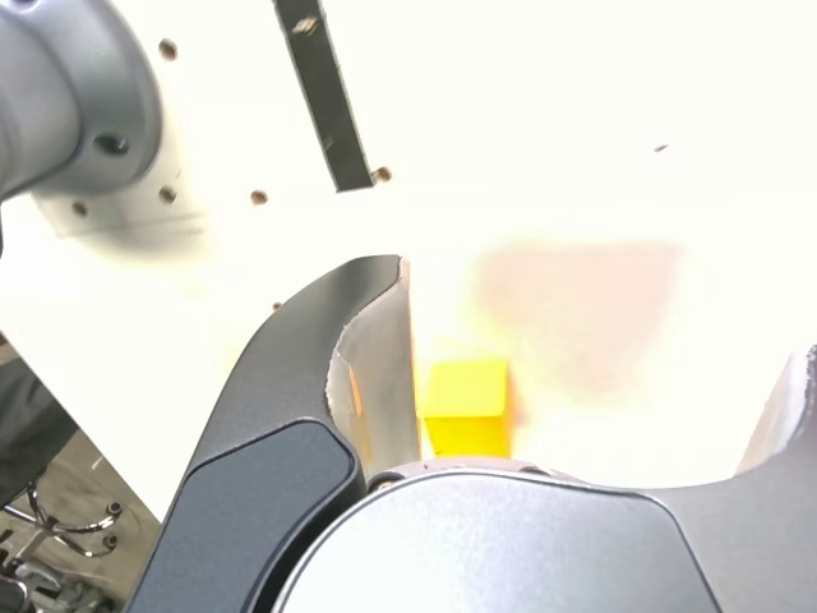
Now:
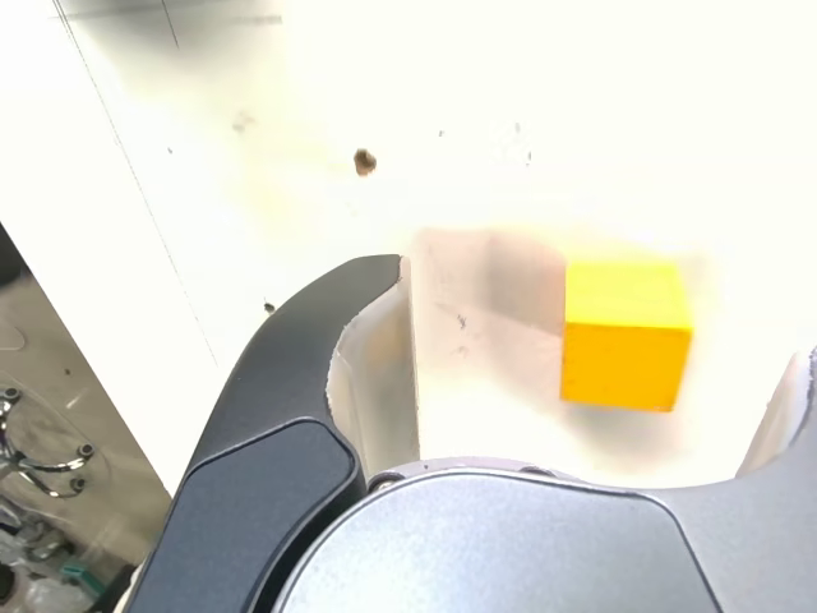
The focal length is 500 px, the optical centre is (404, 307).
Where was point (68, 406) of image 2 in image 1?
[93, 467]
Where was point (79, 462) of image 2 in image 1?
[109, 520]
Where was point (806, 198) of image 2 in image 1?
[574, 313]
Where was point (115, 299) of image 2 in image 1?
[121, 409]
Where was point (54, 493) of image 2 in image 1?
[89, 553]
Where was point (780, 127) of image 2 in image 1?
[542, 273]
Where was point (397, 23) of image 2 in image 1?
[283, 229]
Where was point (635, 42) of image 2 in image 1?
[435, 232]
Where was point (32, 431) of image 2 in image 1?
[62, 495]
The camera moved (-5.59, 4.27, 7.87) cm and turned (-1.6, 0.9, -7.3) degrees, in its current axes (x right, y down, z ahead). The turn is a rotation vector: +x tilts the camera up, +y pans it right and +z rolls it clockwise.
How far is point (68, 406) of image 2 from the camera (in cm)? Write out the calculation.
Same point in image 1: (93, 467)
Lens distortion: small
With the camera's turn undone = (93, 467) rotated by (1.6, -0.9, 7.3) degrees = (67, 412)
Shift in y = 412 − 406 = 6 px, too small to triangulate
Estimated depth ≈ 190.1 cm
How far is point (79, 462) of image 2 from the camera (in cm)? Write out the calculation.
Same point in image 1: (109, 520)
Lens distortion: small
With the camera's turn undone = (109, 520) rotated by (1.6, -0.9, 7.3) degrees = (78, 466)
Shift in y = 466 − 462 = 4 px, too small to triangulate
Estimated depth ≈ 205.2 cm
